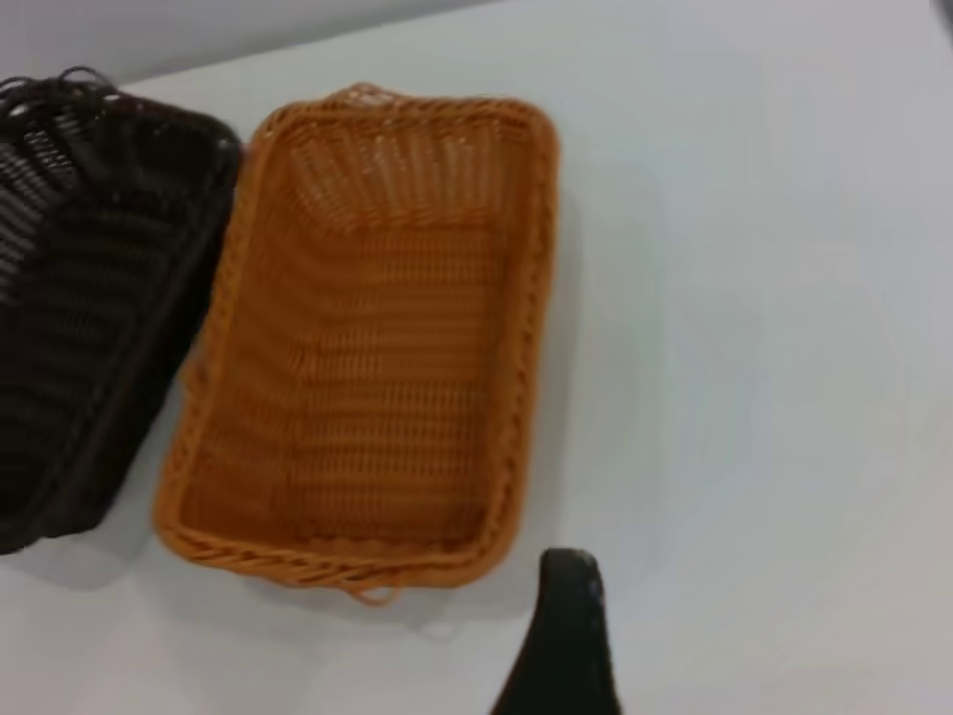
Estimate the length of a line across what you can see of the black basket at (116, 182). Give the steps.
Real size ~ 27.7 cm
Edges: (120, 93), (120, 484)
Apparent size = 484 - 93 = 391 px
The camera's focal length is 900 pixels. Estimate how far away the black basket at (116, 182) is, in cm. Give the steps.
Distance from the camera = focal length * real size / apparent size = 900 * 27.7 / 391 = 63.8 cm
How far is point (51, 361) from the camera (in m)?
0.644
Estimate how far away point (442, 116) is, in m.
0.575
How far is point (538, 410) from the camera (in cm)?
55.6
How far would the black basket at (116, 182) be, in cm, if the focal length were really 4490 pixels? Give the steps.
Distance from the camera = focal length * real size / apparent size = 4490 * 27.7 / 391 = 318.1 cm
